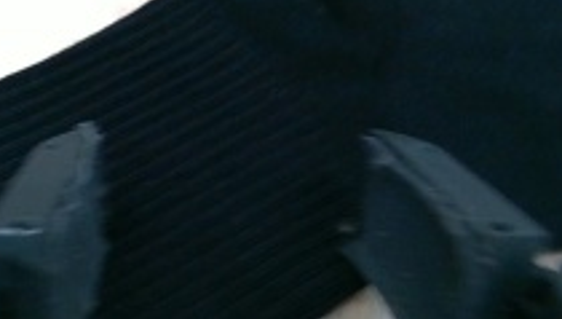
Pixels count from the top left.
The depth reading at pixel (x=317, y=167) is 10.6 centimetres.
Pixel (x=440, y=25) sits 13.1 centimetres from the camera.
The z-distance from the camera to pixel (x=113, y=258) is 9.3 centimetres.
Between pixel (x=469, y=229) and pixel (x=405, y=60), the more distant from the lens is pixel (x=405, y=60).
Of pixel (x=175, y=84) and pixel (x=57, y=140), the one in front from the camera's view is pixel (x=57, y=140).
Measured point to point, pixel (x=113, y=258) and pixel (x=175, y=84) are 3.6 centimetres apart.
